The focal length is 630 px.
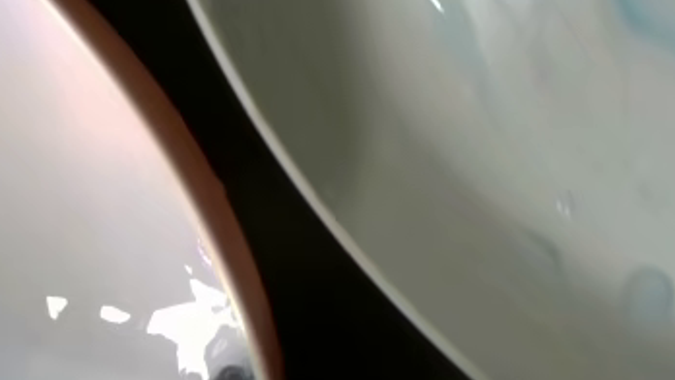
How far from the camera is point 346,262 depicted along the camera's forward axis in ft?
0.296

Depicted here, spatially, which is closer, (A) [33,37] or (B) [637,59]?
(B) [637,59]

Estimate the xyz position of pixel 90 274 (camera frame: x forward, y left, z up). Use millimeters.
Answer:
(106, 42, -14)

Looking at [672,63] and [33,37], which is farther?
[33,37]

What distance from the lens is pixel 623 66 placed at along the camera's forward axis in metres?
0.072

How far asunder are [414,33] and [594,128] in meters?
0.024

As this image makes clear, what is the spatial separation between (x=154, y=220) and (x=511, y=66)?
5.8 centimetres

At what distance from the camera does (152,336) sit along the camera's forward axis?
0.106 metres

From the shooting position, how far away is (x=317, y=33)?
80 mm

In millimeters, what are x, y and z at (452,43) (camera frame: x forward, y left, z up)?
(75, -14, 18)

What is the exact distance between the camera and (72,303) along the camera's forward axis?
0.358 ft

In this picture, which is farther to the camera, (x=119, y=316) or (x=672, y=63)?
(x=119, y=316)

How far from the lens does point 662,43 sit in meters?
0.070

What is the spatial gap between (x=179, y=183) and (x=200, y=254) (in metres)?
0.012

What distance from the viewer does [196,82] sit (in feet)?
0.292

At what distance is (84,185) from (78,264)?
0.050ft

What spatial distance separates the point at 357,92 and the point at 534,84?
21mm

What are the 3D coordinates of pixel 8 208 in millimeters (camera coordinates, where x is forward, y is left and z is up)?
(108, 58, -3)

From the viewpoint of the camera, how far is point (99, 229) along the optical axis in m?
0.102

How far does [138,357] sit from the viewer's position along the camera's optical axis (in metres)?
0.108
